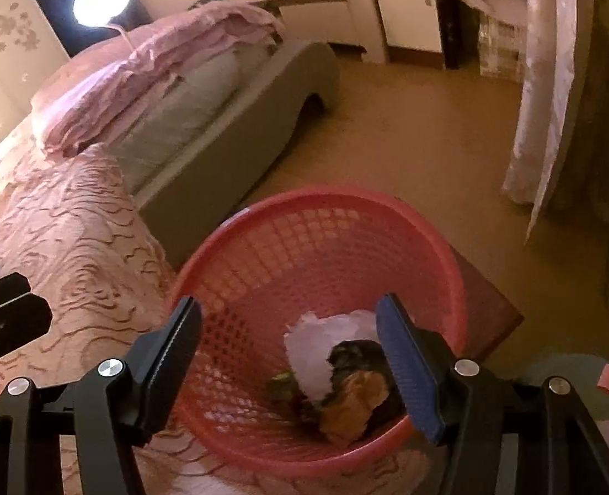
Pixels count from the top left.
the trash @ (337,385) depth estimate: 190 mm.
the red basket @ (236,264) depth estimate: 283 mm.
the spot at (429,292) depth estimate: 227 mm.
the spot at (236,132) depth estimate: 1002 mm.
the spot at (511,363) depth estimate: 591 mm.
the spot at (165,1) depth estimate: 2598 mm.
